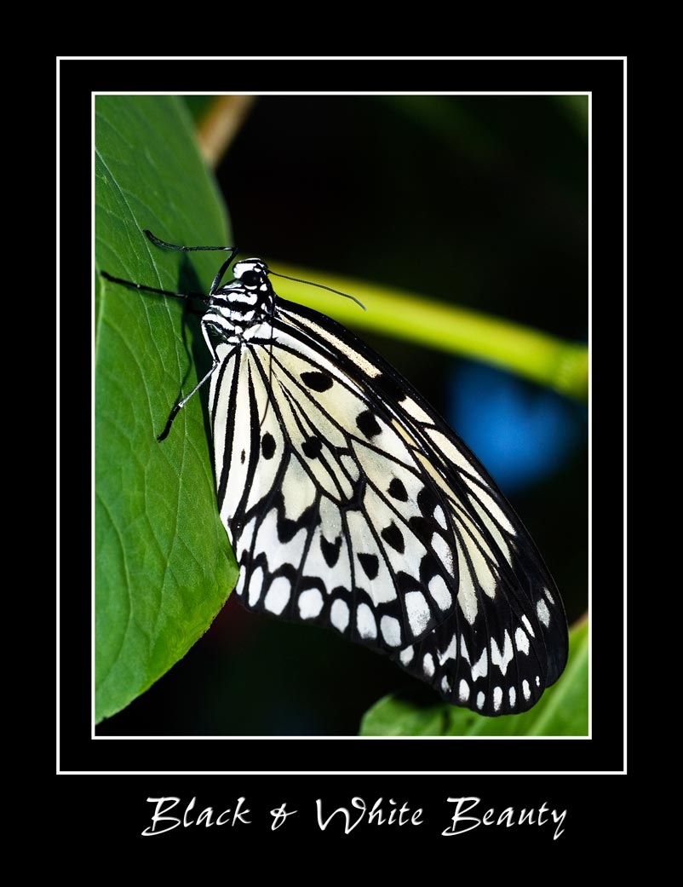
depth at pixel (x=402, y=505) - 7.1 inches
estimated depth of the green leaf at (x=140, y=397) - 5.6 inches
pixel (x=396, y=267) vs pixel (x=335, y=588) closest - pixel (x=335, y=588)
